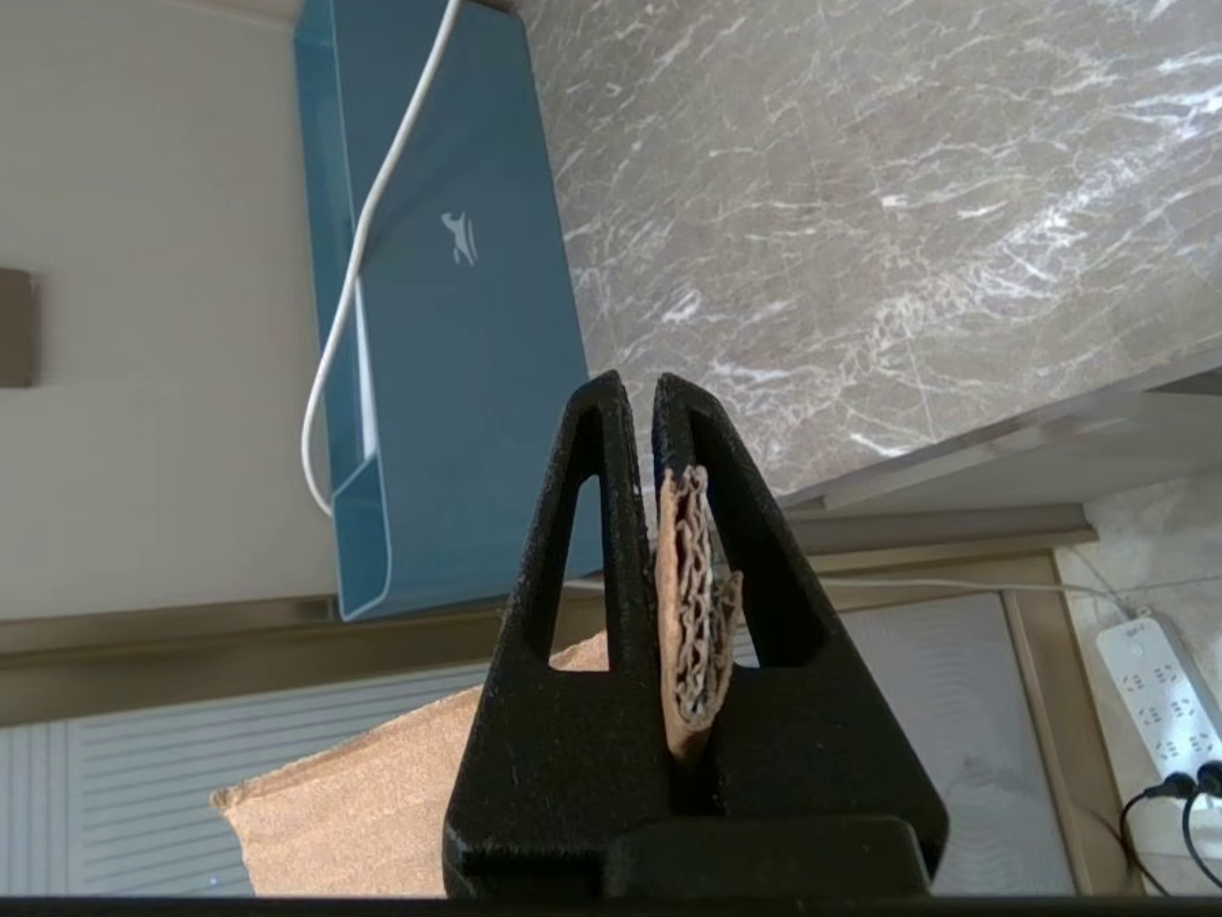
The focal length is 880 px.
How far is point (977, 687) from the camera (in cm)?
117.5
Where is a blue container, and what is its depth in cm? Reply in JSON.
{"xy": [457, 278], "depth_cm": 69.4}
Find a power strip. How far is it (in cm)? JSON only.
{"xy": [1172, 699], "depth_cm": 113.5}
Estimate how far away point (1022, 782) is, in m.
1.162
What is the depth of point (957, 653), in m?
1.175
